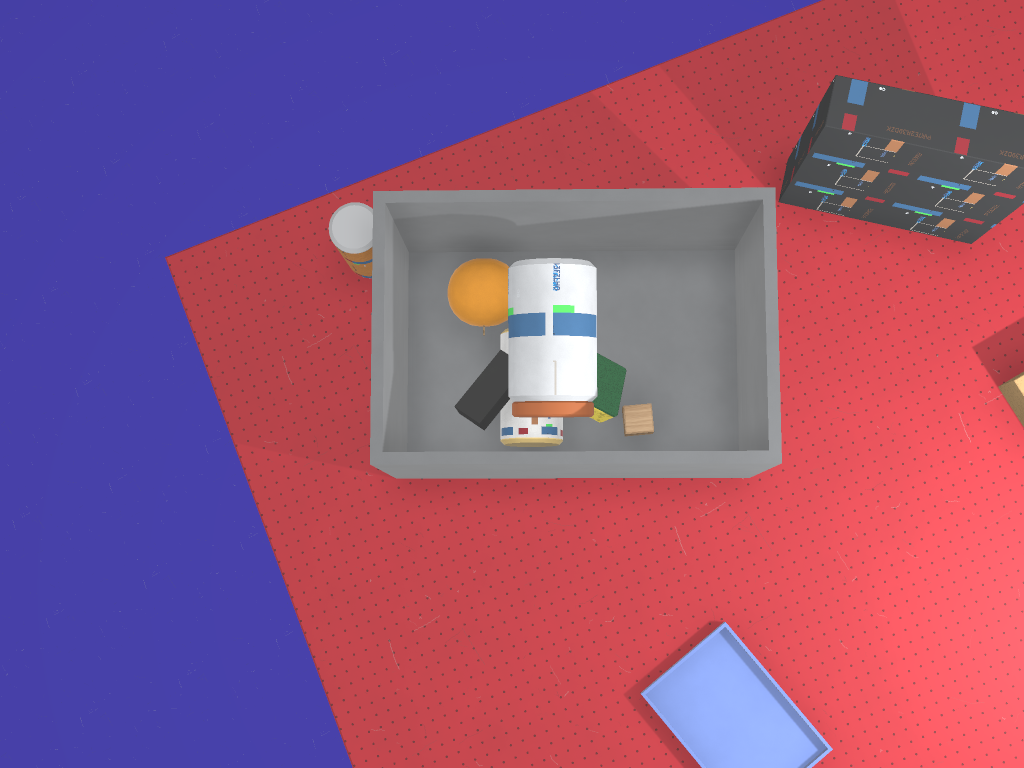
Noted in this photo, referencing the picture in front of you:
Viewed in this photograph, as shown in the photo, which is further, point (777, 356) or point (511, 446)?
point (511, 446)

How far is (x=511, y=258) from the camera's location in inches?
61.53

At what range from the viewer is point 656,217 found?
1410 mm

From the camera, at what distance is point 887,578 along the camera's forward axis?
1.510m

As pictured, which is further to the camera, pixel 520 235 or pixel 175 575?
pixel 175 575

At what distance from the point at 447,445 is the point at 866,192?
20.16 inches

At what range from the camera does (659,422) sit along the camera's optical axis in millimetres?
1535

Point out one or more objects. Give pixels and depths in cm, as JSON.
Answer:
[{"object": "box", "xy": [908, 161], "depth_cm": 133.4}, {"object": "jar", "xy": [552, 337], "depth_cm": 135.3}]

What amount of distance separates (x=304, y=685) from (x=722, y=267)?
1216mm

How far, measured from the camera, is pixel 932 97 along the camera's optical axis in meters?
1.292

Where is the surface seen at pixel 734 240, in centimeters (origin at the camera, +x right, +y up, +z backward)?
(23.6, 15.2, -151.0)

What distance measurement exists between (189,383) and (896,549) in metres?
1.384

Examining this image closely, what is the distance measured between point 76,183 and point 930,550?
1679 mm

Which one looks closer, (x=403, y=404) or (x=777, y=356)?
(x=777, y=356)

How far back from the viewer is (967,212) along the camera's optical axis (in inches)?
56.87

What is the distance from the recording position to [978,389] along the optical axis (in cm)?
153.2

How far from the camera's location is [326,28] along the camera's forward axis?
255.7 centimetres

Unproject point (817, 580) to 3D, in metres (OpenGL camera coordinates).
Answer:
(0.324, -0.208, -1.512)
